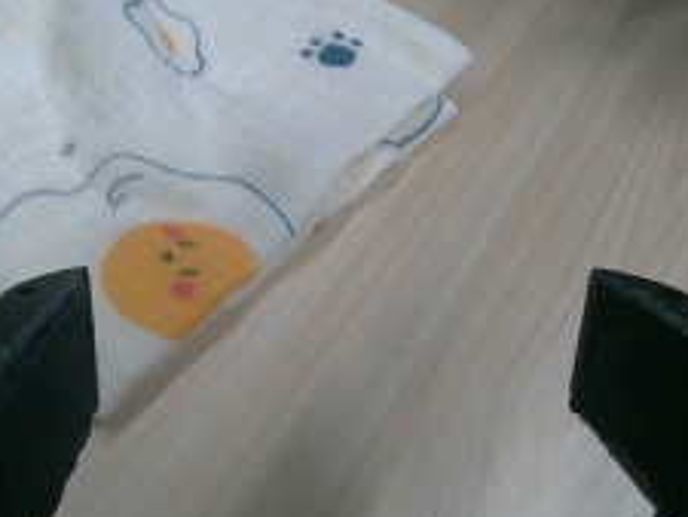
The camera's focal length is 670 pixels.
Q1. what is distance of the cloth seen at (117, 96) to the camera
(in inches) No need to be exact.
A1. ~7 inches

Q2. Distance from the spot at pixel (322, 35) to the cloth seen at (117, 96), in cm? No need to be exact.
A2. ~7 centimetres

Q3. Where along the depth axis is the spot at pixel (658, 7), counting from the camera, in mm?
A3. ~268 millimetres

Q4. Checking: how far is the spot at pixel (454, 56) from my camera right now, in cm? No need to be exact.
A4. ~21 centimetres

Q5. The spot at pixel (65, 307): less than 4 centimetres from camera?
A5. nope

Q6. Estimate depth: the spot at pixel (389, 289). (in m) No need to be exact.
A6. ~0.18 metres

